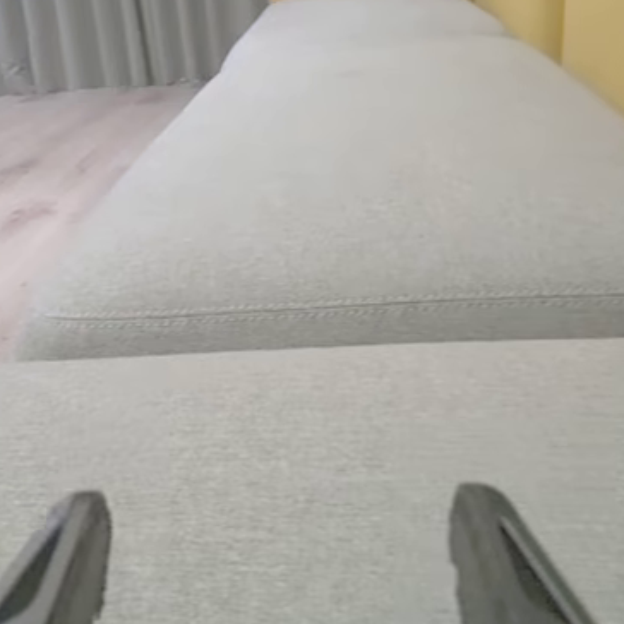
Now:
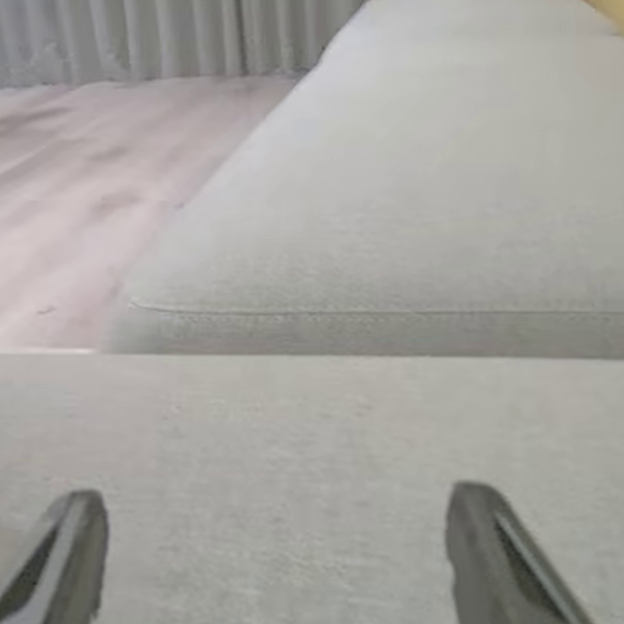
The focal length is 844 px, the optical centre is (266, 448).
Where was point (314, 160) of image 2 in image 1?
[212, 166]
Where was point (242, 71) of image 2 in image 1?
[147, 81]
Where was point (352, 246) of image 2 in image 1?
[249, 247]
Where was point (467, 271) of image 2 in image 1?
[359, 266]
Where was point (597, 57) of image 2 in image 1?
[483, 57]
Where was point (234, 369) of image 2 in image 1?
[133, 368]
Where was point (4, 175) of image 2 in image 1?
out of view
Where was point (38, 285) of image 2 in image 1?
out of view
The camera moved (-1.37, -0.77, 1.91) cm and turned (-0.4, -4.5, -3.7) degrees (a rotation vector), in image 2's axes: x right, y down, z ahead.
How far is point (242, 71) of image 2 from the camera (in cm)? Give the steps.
Match in image 1: (147, 81)
Lens distortion: small
Without the rotation = (147, 81) rotated by (0.4, 4.5, 3.7) degrees = (238, 72)
Shift in x = 238 - 242 = -4 px, too small to triangulate
Depth by eye ≈ 354.8 cm
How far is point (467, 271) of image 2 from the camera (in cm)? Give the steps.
Match in image 1: (359, 266)
Lens distortion: small
Without the rotation = (359, 266) rotated by (0.4, 4.5, 3.7) degrees = (439, 266)
Shift in x = 439 - 467 = -28 px
Pixels from centre = 439 - 266 = 173 px
Depth = (focal length × move right - pixels from centre × move ahead) / shift = (844 × (-1.37) - 173 × 1.91) / (-28) = (-1156.28 - 330.43) / (-28) = -1486.71 / (-28) = 53.1 cm
